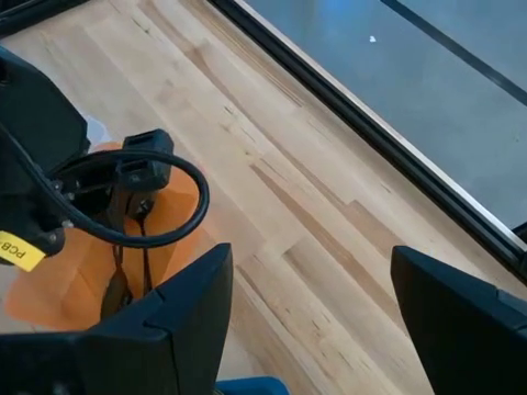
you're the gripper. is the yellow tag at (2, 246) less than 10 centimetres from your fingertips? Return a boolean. false
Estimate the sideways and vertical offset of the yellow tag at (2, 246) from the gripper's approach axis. left by 17.6 centimetres; down by 4.2 centimetres
